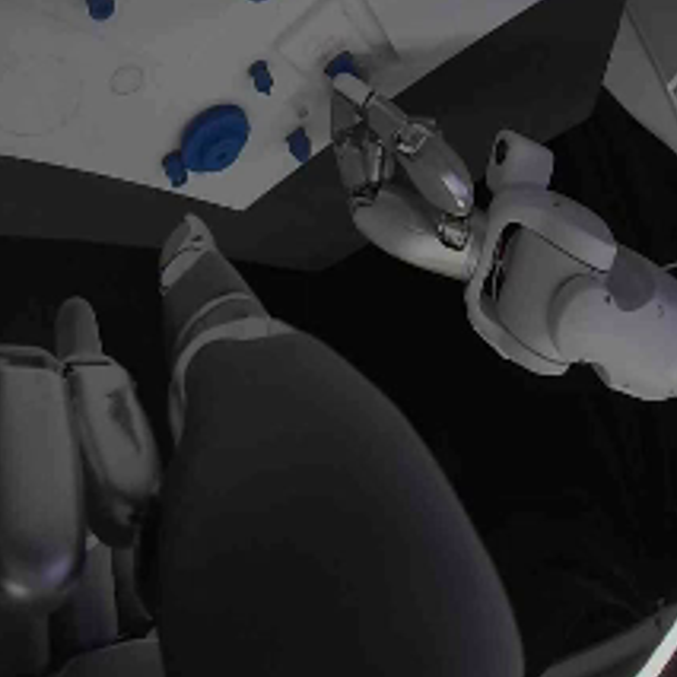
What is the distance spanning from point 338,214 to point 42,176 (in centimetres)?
47.4

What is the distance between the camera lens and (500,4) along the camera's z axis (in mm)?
340

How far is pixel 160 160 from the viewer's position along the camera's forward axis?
0.338m

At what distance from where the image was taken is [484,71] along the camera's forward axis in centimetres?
44.8

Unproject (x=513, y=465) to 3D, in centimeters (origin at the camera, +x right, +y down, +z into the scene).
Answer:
(45.4, 24.2, 106.6)

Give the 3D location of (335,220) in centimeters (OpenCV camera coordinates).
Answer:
(-0.1, -15.2, 70.6)

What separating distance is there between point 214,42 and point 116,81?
0.225 feet

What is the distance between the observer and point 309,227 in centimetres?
68.7

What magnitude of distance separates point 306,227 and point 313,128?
27.0 cm

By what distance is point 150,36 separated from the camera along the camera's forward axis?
208 millimetres

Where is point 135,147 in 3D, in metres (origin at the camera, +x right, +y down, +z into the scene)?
(-0.154, -0.127, 0.305)

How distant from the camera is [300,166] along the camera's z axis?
0.482 meters

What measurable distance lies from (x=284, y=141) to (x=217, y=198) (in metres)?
0.096

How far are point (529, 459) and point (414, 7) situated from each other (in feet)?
3.188

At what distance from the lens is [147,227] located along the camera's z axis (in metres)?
0.437

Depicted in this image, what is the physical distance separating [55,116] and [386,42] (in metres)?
0.258

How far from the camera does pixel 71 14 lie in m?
0.164

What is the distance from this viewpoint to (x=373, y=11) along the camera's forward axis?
0.288 m
